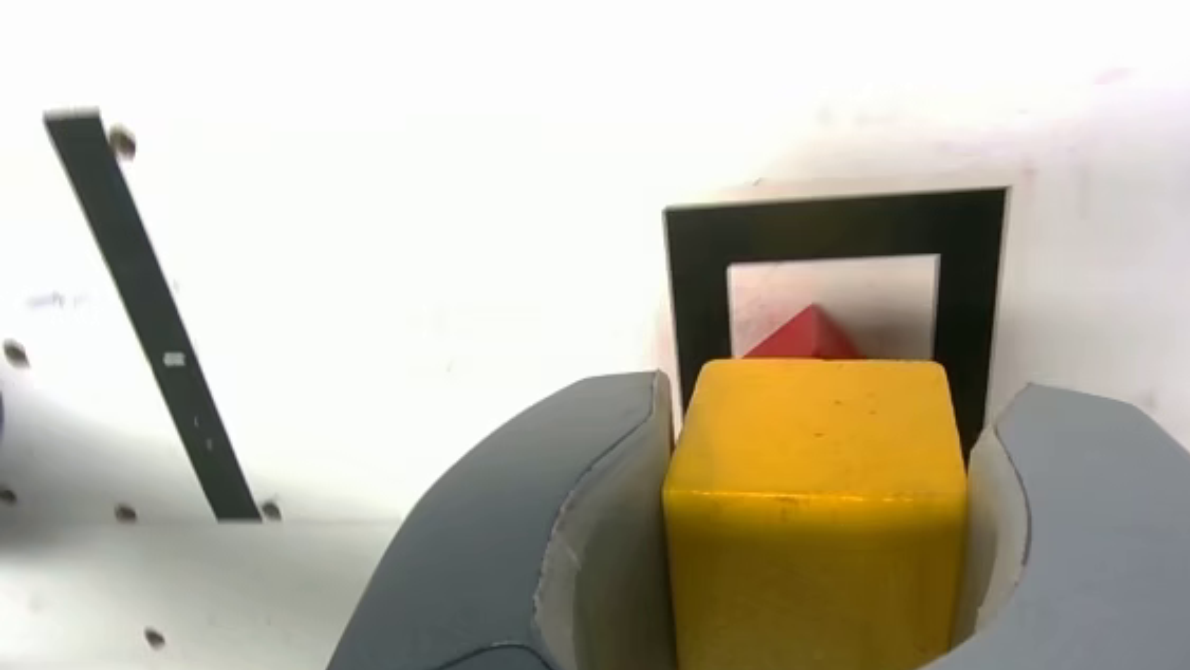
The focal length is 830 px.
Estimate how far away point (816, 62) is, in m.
0.219
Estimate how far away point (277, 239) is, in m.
0.263
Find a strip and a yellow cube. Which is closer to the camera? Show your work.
Strip: at (153, 309), depth ≈ 28.1 cm
Yellow cube: at (816, 525), depth ≈ 10.2 cm
Comparison: 10.2 < 28.1
Closer to the camera: yellow cube
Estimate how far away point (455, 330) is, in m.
0.271
